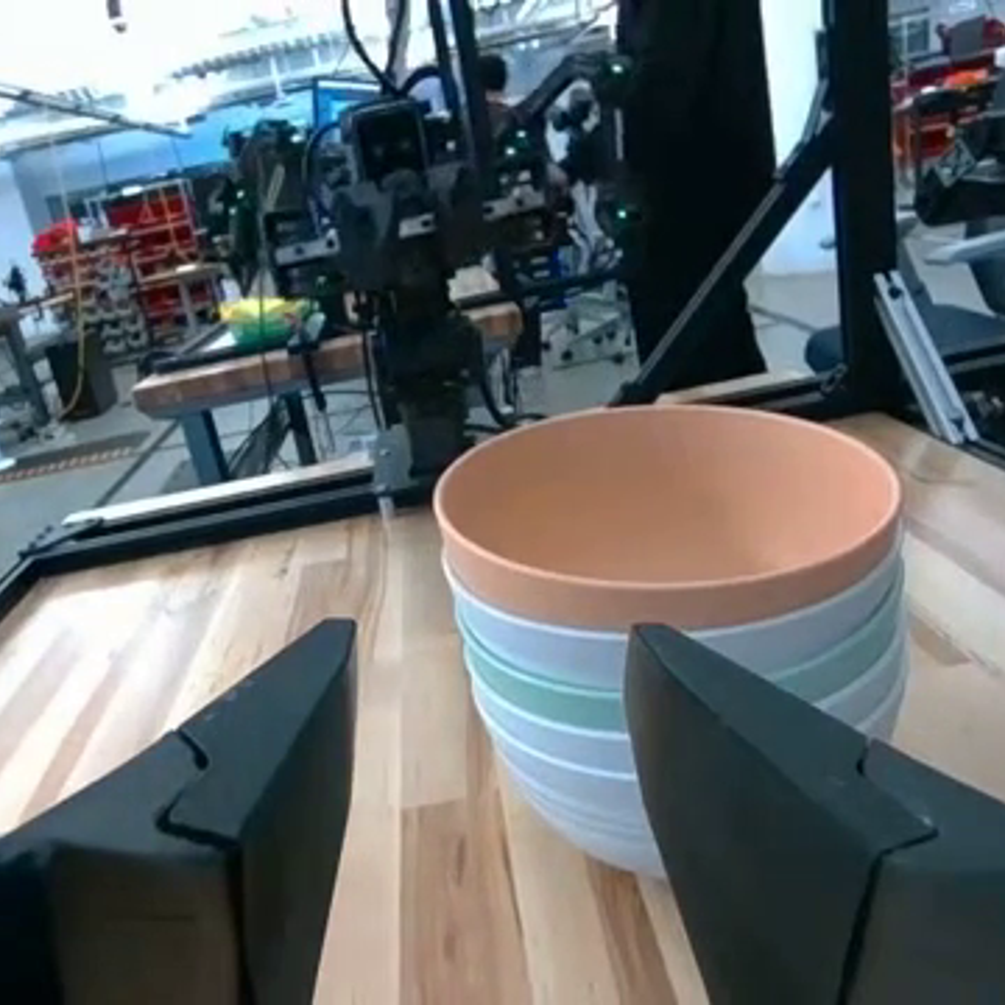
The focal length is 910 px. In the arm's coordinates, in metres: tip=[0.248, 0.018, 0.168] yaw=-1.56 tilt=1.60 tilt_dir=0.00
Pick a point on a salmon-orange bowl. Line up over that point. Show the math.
Salmon-orange bowl: pixel (674, 520)
Going straight down, the gripper lands: below the image
Offset right in the image ≈ 0.074 m
Offset up in the image ≈ 0.246 m
Image right, in the arm's axes = (cos(yaw), sin(yaw)) = (cos(-1.56), sin(-1.56)) = (0.011, -1.000)
Image up, in the arm's axes = (-sin(yaw), cos(yaw)) = (1.000, 0.011)
Move = offset right × image right + offset up × image up = 0.074 × (0.011, -1.000) + 0.246 × (1.000, 0.011) = (0.247, -0.071) m
Goal = tip + move = (0.248, 0.018) + (0.247, -0.071) = (0.495, -0.053) m
Length of the move = √(0.247² + (-0.071)²) = 0.257 m
Already lined up (within 0.02 m)? 0.257 ≥ 0.02, so no
